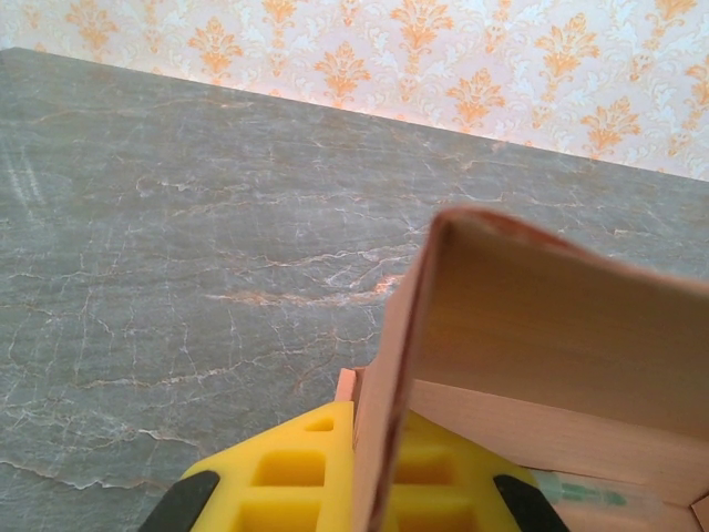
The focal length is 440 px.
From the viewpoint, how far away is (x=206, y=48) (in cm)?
47.1

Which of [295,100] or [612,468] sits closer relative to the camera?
[612,468]

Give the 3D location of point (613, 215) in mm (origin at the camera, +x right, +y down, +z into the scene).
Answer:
(225, -44, 369)

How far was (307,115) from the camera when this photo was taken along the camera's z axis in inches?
17.58

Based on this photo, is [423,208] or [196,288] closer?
[196,288]

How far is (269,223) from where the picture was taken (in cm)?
29.1

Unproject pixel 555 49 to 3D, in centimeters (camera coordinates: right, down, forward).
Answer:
(20.0, -21.0, 41.7)

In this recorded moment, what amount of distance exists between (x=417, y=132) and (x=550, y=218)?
170 mm

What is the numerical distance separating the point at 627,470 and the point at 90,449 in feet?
0.641

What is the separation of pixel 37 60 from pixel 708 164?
72.4cm

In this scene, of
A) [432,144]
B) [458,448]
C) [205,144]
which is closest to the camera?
[458,448]

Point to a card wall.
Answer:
(388,387)

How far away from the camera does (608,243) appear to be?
332 millimetres

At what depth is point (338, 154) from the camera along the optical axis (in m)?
0.386

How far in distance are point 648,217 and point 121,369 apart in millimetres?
415

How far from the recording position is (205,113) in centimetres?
41.6

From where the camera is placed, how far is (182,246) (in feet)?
0.852

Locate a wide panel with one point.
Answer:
(553, 321)

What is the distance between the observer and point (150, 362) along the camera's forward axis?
0.194m
